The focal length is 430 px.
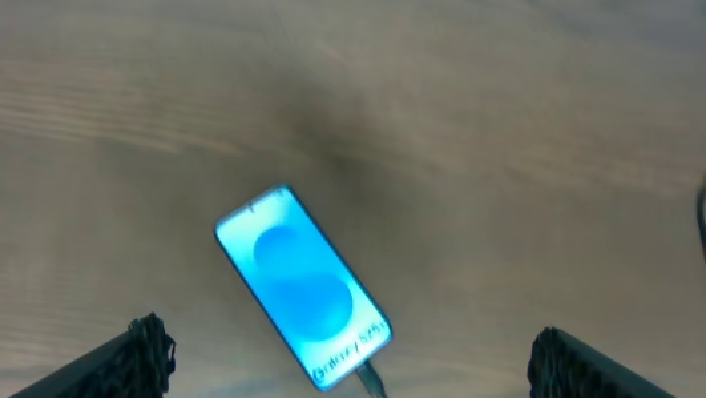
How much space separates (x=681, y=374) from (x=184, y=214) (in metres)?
0.45

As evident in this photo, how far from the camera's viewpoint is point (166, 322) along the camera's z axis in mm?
336

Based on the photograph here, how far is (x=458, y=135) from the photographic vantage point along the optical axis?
0.43m

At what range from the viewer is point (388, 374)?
1.124 ft

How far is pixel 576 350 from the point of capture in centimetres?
8.1

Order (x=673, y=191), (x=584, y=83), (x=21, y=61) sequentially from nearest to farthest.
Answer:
(x=21, y=61) → (x=673, y=191) → (x=584, y=83)

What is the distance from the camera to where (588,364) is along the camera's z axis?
0.252 feet

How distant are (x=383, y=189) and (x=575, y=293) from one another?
0.641ft

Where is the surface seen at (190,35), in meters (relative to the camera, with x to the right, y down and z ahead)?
(-0.164, -0.166, 0.435)

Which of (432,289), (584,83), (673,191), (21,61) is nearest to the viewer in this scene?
(432,289)

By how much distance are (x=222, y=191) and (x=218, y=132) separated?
59 millimetres

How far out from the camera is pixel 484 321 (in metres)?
0.37

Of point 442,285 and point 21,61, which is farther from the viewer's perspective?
point 21,61

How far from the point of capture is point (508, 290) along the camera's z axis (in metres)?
0.38

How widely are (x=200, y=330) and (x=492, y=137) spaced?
32.3 cm

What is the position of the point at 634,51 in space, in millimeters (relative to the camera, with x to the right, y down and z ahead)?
(331, -173, 505)

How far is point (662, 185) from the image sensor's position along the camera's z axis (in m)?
0.44

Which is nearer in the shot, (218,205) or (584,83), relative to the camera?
(218,205)

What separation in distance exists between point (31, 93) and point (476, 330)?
0.45 meters

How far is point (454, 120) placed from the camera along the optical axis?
43.7 centimetres

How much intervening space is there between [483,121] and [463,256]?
0.14 metres

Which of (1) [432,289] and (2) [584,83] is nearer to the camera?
(1) [432,289]

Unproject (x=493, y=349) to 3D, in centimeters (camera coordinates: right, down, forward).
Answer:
(11.8, 12.5, 36.0)
